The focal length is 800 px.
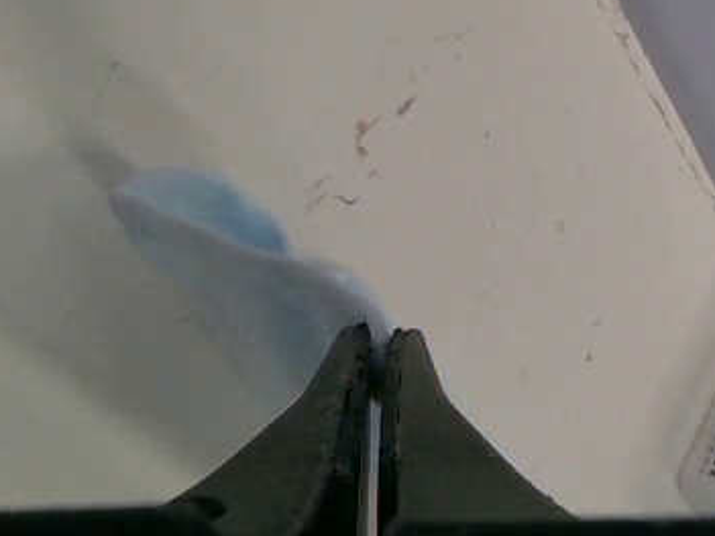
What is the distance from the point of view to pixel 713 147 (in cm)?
64.1

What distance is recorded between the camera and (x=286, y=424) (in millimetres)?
98

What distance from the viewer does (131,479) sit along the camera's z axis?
1.302ft

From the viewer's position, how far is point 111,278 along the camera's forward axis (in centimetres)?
37.7

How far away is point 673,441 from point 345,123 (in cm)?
43.3

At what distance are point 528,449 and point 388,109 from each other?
0.874 feet

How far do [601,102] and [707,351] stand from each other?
0.270 meters

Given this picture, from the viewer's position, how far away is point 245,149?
1.330 ft

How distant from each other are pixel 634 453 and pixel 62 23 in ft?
1.736

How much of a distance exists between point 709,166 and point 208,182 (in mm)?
468

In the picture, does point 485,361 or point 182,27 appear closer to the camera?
point 182,27

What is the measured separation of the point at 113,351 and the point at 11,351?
0.144 feet

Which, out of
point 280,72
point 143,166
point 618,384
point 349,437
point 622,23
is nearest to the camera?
point 349,437

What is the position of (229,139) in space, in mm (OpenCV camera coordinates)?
(-64, -65, 400)

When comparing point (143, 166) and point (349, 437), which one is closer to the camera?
point (349, 437)

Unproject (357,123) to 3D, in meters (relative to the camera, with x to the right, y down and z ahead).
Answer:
(0.000, -0.081, 0.442)

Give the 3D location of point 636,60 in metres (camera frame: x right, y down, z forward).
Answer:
(0.213, -0.159, 0.580)

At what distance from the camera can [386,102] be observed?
45.2 cm

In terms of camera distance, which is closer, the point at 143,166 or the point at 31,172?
the point at 31,172

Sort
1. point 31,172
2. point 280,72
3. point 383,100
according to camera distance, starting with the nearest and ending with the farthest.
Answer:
point 31,172 → point 280,72 → point 383,100

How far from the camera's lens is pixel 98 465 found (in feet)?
1.267

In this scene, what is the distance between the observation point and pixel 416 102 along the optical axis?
18.30 inches

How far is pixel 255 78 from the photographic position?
403 mm
